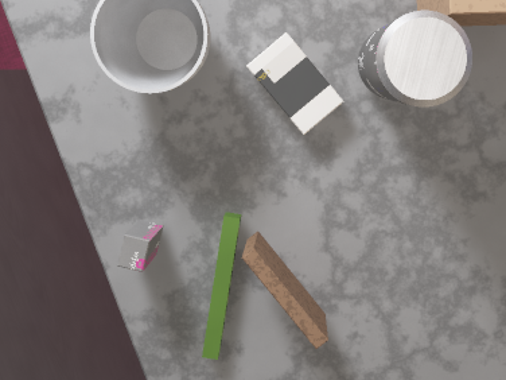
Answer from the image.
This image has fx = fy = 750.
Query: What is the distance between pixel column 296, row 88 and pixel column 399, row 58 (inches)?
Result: 5 inches
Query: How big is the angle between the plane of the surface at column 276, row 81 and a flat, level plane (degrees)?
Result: 0 degrees
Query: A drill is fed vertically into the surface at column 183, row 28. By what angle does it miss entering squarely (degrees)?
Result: 0 degrees
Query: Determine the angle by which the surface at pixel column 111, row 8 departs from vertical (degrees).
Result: 5 degrees
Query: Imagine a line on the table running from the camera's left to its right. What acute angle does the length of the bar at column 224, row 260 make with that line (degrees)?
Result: 81 degrees
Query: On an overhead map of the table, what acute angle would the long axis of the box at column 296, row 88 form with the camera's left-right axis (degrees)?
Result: 50 degrees
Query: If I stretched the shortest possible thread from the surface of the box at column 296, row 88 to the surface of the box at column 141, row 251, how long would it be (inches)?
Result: 5 inches
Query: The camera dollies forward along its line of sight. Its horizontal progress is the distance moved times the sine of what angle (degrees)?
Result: 9 degrees
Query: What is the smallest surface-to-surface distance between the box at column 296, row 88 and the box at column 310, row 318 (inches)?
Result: 3 inches
